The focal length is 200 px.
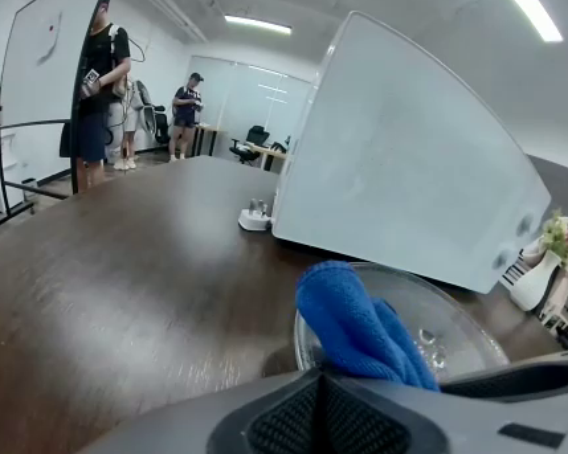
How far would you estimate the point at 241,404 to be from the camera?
6.1 centimetres

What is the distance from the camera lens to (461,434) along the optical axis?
0.85 inches

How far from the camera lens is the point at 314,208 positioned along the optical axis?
0.210 meters

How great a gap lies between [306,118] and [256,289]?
0.160 meters

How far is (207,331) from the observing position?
12.2cm

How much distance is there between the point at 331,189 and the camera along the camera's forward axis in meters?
0.202

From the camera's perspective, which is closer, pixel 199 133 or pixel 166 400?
pixel 166 400

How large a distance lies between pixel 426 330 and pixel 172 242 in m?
0.280

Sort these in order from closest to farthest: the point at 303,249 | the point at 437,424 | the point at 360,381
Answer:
1. the point at 437,424
2. the point at 360,381
3. the point at 303,249

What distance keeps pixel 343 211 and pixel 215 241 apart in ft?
0.479

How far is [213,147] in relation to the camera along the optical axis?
471.0 centimetres

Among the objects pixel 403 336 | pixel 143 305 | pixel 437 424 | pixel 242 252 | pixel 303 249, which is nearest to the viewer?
pixel 437 424

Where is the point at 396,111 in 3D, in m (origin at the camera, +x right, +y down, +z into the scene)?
(0.102, -0.117, 0.167)

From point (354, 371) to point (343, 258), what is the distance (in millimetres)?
172

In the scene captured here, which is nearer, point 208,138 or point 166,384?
point 166,384

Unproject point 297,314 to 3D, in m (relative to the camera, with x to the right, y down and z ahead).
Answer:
(0.009, 0.070, 0.151)

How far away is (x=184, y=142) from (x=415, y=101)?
4451 millimetres

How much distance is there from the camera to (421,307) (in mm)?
181

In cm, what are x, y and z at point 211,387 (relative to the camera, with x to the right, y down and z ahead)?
(-4.5, 8.7, 8.9)

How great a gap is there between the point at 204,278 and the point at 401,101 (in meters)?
0.245

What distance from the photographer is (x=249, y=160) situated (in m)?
4.062

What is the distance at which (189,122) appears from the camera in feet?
11.799
